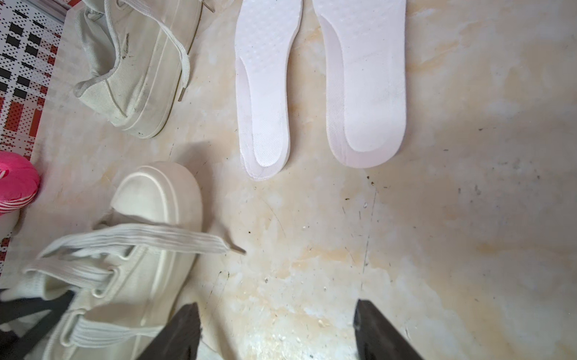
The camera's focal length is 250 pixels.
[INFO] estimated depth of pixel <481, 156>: 170mm
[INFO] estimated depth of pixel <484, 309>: 154mm
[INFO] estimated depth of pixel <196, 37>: 337mm
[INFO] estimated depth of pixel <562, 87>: 160mm
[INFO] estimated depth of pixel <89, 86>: 264mm
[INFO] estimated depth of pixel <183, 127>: 312mm
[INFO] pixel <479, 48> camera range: 183mm
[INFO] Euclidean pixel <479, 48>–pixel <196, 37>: 320mm
